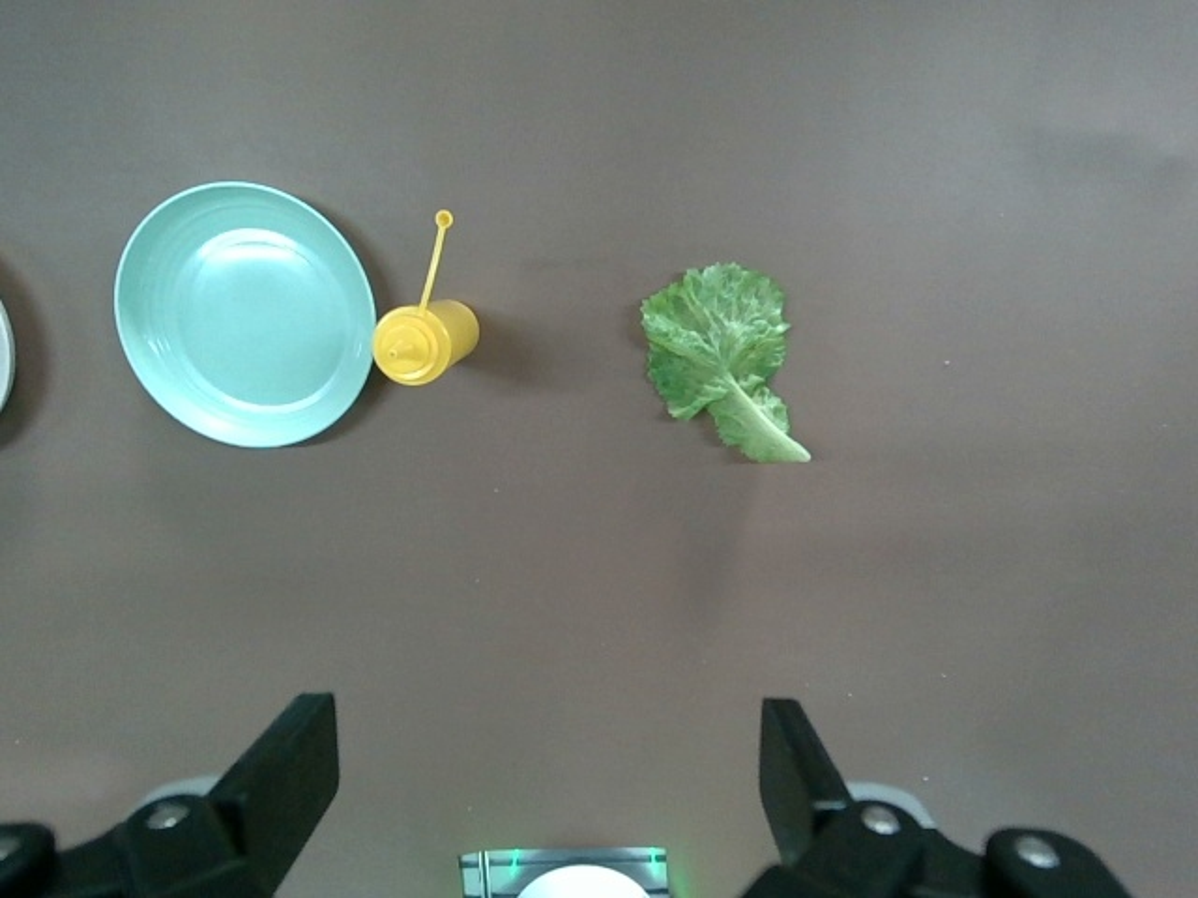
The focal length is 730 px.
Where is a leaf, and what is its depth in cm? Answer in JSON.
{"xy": [717, 328], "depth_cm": 55.9}
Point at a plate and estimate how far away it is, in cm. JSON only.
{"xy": [244, 290], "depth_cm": 56.1}
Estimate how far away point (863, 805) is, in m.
0.110
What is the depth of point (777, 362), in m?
0.576
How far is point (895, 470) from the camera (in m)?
0.602
